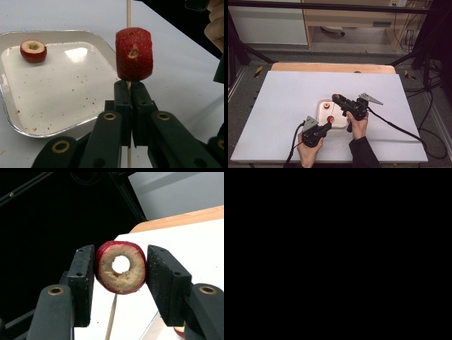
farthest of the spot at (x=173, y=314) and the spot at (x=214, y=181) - The spot at (x=214, y=181)
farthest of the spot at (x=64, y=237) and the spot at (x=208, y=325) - The spot at (x=64, y=237)
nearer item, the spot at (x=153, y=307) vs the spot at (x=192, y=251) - The spot at (x=153, y=307)
